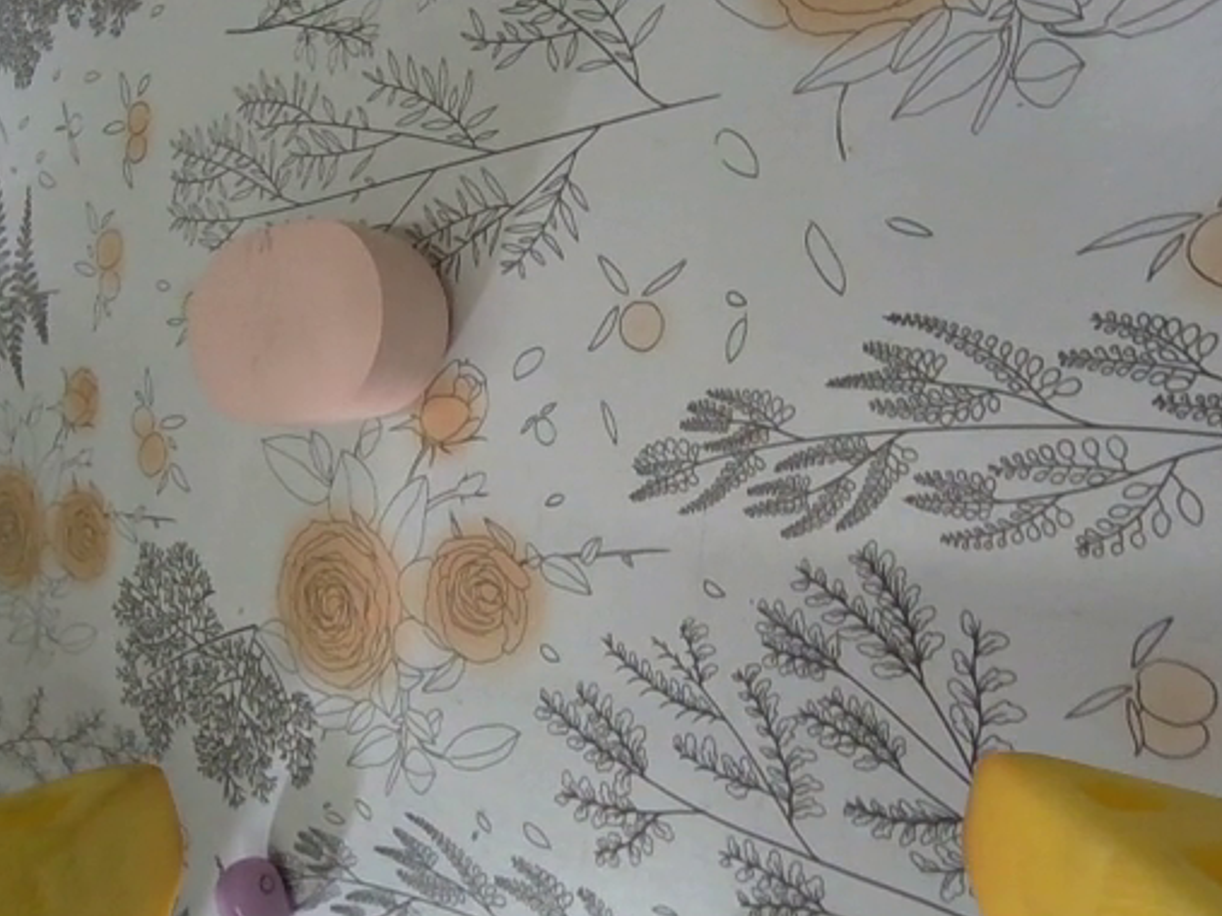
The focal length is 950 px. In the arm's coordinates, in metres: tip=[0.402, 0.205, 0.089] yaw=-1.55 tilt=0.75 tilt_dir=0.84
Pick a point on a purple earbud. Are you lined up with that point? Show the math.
Purple earbud: pixel (254, 902)
Spot straight below the gripper: (821, 679)
Gap right in the image ≈ -0.132 m
Gap up in the image ≈ -0.063 m
Image right, in the arm's axes = (cos(yaw), sin(yaw)) = (cos(-1.55), sin(-1.55)) = (0.021, -1.000)
Image up, in the arm's axes = (-sin(yaw), cos(yaw)) = (1.000, 0.021)
Move = gap right × image right + gap up × image up = -0.132 × (0.021, -1.000) + (-0.063) × (1.000, 0.021) = (-0.066, 0.131) m
Goal = tip + move = (0.402, 0.205) + (-0.066, 0.131) = (0.336, 0.336) m
Length of the move = √((-0.066)² + 0.131²) = 0.147 m
Lined up (within 0.02 m)? 0.147 ≥ 0.02, so no
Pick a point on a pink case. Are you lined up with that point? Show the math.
Pink case: pixel (316, 321)
Spot straight below the gripper: (821, 679)
Gap right in the image ≈ -0.088 m
Gap up in the image ≈ 0.065 m
Image right, in the arm's axes = (cos(yaw), sin(yaw)) = (cos(-1.55), sin(-1.55)) = (0.021, -1.000)
Image up, in the arm's axes = (-sin(yaw), cos(yaw)) = (1.000, 0.021)
Move = gap right × image right + gap up × image up = -0.088 × (0.021, -1.000) + 0.065 × (1.000, 0.021) = (0.063, 0.089) m
Goal = tip + move = (0.402, 0.205) + (0.063, 0.089) = (0.465, 0.294) m
Length of the move = √(0.063² + 0.089²) = 0.109 m
Lined up (within 0.02 m)? 0.109 ≥ 0.02, so no
